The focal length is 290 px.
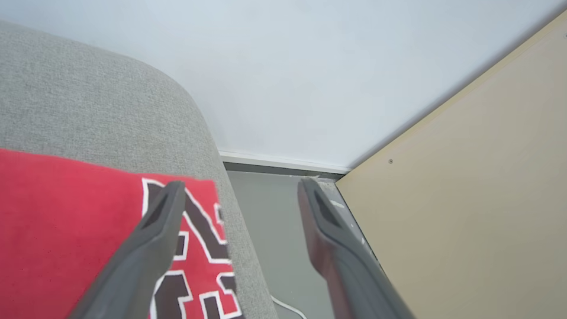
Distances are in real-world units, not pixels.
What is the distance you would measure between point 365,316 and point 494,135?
768 mm

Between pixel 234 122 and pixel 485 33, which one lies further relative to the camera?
pixel 485 33

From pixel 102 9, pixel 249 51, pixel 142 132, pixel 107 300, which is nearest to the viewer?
pixel 107 300

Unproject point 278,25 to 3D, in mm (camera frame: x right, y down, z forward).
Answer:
(-9, -205, 463)

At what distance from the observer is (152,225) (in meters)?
0.083

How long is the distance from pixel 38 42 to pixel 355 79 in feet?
1.722

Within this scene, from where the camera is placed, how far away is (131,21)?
37.3cm

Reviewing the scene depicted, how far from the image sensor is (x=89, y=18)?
13.75 inches

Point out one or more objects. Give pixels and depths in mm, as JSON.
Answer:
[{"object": "pale wooden panel", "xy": [494, 211], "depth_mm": 644}]

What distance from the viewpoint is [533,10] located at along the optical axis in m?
0.646

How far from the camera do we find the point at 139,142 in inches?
8.90

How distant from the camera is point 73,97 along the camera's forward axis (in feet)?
0.682

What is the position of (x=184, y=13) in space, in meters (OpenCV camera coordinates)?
(-0.134, -0.198, 0.394)

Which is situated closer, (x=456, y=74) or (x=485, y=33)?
(x=485, y=33)

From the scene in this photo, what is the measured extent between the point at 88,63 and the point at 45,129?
103 mm

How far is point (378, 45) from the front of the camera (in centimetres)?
56.8

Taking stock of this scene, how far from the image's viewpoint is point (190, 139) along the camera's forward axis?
282 mm

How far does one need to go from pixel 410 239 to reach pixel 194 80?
2.104 feet
